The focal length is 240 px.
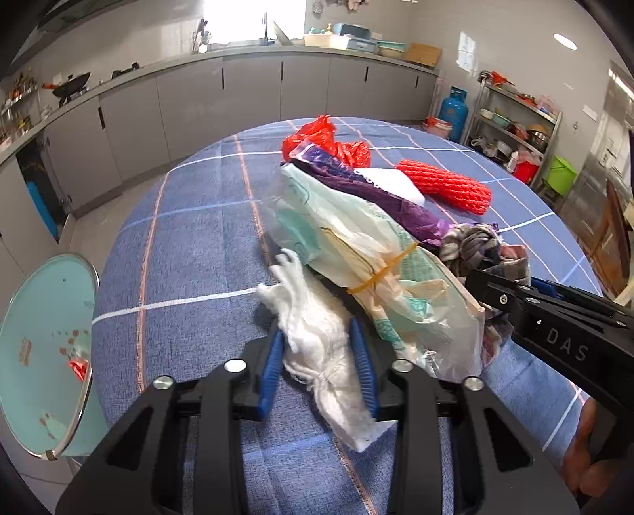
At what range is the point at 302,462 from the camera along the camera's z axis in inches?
3.11

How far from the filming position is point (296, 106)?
161.9cm

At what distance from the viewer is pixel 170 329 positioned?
115 mm

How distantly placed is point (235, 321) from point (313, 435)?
0.072 metres

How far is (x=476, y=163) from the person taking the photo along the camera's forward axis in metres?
0.327

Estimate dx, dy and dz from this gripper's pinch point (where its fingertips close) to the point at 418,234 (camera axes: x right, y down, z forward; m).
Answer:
(0.072, -0.053, 0.032)

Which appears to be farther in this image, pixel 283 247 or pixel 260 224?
pixel 260 224

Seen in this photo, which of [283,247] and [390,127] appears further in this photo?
[390,127]

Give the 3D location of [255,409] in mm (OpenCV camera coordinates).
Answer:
(-19, 45, 62)

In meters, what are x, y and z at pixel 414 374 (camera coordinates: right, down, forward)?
(0.032, 0.038, 0.071)

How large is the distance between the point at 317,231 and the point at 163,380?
0.301 feet

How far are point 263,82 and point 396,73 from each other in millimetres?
1396

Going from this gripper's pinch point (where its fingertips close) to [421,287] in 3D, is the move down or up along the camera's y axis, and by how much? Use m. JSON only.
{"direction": "up", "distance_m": 0.023}

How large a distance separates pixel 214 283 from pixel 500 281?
16.7 centimetres

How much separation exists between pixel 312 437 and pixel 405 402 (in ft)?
0.179

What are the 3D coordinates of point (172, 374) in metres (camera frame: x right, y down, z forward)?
(-0.073, 0.058, 0.098)

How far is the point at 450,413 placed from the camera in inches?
2.41

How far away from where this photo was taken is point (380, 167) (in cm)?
27.4

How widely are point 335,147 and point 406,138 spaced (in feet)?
0.685

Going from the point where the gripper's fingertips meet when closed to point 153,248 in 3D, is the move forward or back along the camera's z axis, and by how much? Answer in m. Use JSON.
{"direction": "forward", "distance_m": 0.021}

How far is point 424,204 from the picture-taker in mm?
228

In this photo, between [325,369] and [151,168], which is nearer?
[325,369]

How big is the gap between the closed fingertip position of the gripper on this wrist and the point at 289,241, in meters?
0.047

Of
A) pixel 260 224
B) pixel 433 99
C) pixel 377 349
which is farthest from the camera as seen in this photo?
pixel 433 99

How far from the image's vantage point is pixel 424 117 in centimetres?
247.9

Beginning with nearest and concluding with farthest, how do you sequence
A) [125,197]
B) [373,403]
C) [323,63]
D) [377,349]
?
[373,403] < [377,349] < [125,197] < [323,63]

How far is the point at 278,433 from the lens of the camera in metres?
0.088
